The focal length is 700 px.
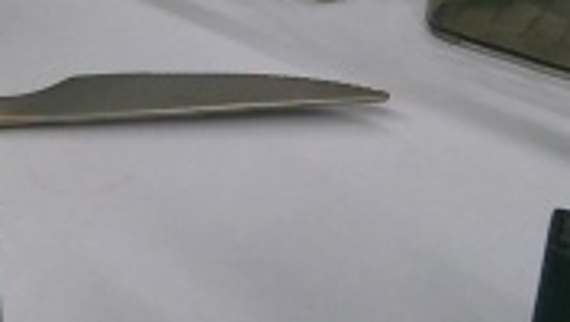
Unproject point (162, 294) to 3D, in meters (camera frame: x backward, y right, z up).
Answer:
(-0.158, -0.028, -0.031)

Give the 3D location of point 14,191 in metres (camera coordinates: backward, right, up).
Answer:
(-0.184, -0.074, -0.008)

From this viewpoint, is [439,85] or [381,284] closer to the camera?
[381,284]

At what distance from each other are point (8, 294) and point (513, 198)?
0.401 feet

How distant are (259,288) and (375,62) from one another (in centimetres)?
8.5

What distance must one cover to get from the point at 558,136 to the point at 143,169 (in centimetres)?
10.7

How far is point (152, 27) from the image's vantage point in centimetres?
23.5

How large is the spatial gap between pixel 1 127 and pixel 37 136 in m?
0.014

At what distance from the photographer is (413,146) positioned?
0.612ft

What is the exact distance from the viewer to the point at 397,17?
22.8cm

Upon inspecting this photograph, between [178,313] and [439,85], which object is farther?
[439,85]

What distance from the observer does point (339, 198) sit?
17.5 cm

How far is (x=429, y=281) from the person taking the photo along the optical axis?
0.157 meters

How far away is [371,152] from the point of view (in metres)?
0.186

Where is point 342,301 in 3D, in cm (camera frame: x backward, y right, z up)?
(-15.4, 1.2, -3.1)

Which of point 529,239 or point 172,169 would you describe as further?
point 172,169

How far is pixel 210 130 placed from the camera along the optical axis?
0.196 m

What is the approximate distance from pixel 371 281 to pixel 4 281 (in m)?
0.088

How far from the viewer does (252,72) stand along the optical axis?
213mm

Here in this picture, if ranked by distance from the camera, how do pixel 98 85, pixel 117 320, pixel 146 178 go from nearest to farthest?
1. pixel 117 320
2. pixel 146 178
3. pixel 98 85

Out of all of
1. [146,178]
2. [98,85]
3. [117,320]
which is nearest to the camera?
[117,320]

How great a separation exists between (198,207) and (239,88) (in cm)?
4.1

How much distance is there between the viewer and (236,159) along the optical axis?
0.188m
